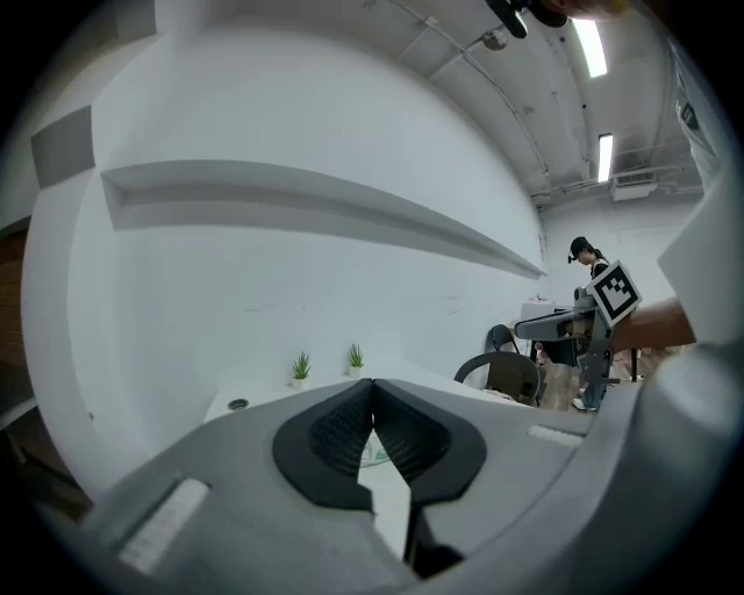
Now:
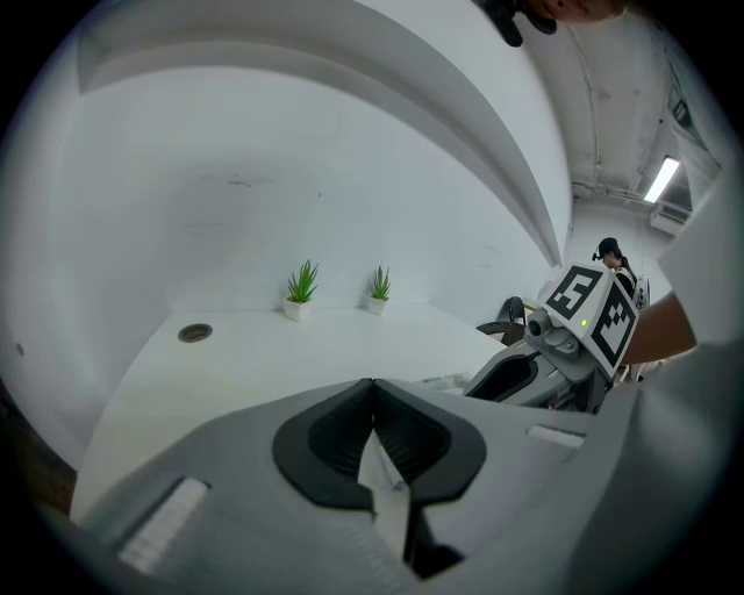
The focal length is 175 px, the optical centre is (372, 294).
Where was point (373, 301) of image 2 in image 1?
[352, 369]
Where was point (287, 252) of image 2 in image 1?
[289, 348]
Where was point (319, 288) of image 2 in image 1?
[312, 368]
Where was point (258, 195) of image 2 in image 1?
[265, 316]
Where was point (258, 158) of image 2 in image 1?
[261, 293]
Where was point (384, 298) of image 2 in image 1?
[360, 365]
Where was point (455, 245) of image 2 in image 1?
[413, 309]
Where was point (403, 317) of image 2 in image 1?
[377, 376]
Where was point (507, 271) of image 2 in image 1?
[478, 308]
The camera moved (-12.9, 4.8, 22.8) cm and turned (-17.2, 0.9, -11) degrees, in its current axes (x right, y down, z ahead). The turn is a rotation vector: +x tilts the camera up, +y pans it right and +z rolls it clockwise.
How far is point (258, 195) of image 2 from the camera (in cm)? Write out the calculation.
Same point in image 1: (265, 316)
Lens distortion: too large to triangulate
Depth by eye ~ 30.2 cm
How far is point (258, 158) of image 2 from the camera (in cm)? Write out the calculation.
Same point in image 1: (261, 293)
Lens distortion: too large to triangulate
Depth by eye ~ 27.3 cm
